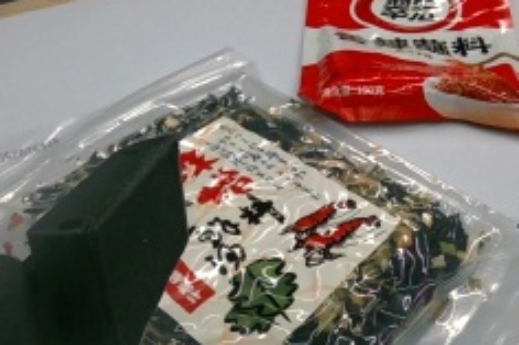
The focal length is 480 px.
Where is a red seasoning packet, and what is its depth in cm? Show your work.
Location: (412, 53)
Opposite edges: (306, 23), (515, 37)
Size in the image = √((515 − 306)² + (37 − 23)²) = 209 px
True size ≈ 15.5 cm
Distance from the camera = focal length × true size ÷ size in the image = 480 × 15.5 ÷ 209 = 35.6 cm
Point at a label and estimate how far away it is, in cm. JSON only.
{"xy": [284, 231], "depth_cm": 21.2}
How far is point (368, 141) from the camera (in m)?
0.26
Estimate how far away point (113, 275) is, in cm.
7.4
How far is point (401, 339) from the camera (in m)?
0.18
